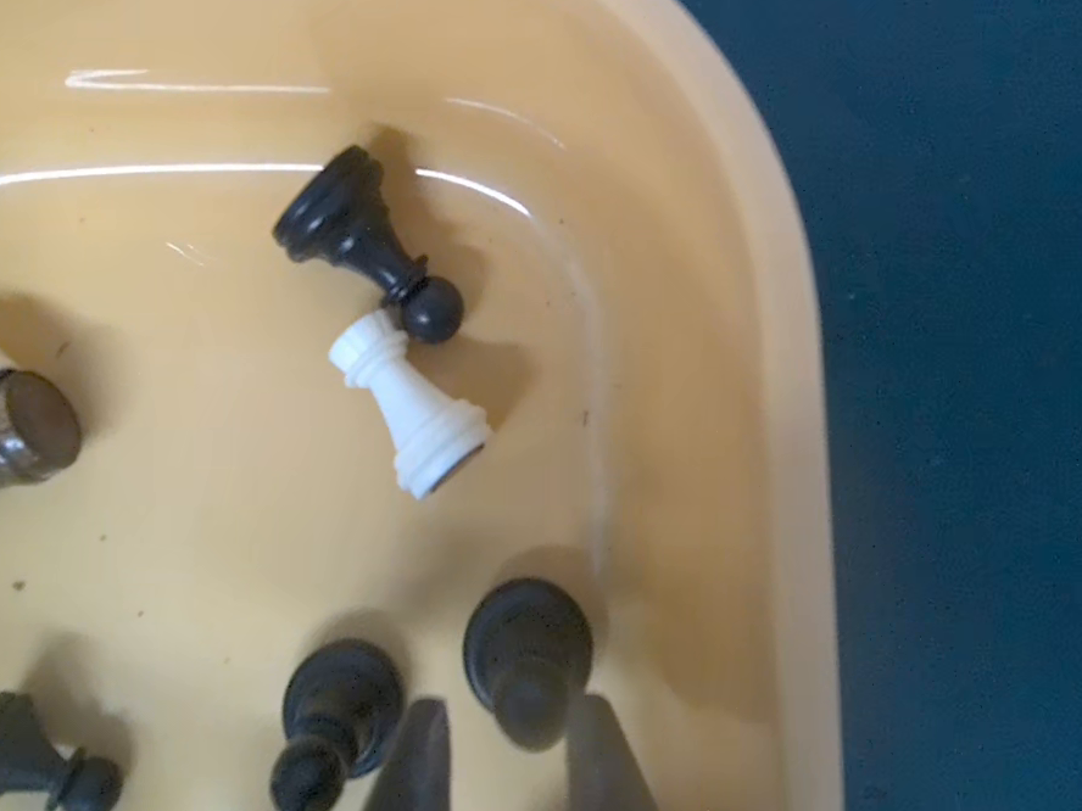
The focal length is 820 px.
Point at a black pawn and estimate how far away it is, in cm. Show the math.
Position in the image: (333, 227)
Opposite edges: (307, 184), (456, 332)
Apparent size = √((456 − 307)² + (332 − 184)²) = 210 px
Actual size ≈ 3.4 cm
Distance from the camera = focal length × actual size / apparent size = 820 × 3.4 / 210 = 13.3 cm
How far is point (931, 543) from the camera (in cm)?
14.8
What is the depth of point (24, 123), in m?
0.15
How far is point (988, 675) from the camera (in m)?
0.14
